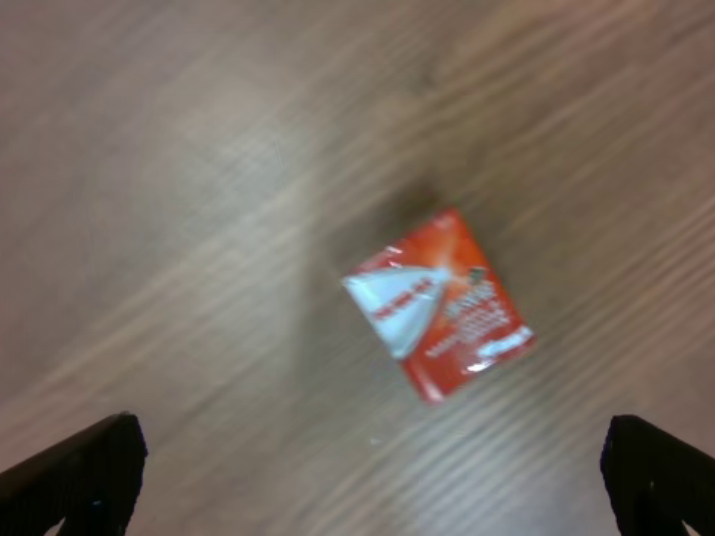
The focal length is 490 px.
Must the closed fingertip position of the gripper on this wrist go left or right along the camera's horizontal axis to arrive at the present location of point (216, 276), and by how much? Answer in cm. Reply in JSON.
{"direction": "left", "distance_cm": 8.5}

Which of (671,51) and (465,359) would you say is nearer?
(465,359)

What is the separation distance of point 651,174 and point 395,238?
0.534 ft

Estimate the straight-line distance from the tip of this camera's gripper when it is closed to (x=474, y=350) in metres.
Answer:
0.169

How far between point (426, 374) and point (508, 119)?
156 mm

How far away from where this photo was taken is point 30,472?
70 mm

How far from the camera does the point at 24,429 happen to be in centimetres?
29.4

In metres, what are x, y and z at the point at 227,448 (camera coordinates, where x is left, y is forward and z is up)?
(0.081, 0.301, -0.112)

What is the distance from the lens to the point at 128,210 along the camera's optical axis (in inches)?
11.04

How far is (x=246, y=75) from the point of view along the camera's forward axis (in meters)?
0.274

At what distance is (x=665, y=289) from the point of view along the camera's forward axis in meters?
0.300

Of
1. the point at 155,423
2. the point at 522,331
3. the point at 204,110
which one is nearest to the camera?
the point at 522,331

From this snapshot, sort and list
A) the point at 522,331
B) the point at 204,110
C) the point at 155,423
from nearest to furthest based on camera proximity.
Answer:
the point at 522,331 → the point at 204,110 → the point at 155,423

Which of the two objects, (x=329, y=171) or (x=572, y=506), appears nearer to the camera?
(x=329, y=171)

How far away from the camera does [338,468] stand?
30.6 centimetres

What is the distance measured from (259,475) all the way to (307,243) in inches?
5.88

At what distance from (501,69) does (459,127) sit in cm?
4.1

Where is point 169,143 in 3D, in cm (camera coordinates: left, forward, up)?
(10.7, 27.7, 7.1)

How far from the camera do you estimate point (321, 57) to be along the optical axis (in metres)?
0.275

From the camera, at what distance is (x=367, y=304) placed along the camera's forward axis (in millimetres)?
253

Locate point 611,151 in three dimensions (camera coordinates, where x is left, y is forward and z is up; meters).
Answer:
(-0.154, 0.288, 0.071)

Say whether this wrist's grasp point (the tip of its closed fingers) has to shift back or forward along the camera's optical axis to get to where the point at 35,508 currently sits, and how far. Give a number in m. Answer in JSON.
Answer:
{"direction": "back", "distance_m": 0.027}

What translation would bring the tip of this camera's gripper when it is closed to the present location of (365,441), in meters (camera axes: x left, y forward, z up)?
(-0.004, 0.209, -0.075)

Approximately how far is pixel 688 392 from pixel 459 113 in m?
0.235

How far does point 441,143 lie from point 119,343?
0.225m

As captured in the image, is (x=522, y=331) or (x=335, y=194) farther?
(x=335, y=194)

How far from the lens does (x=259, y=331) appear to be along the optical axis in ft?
0.960
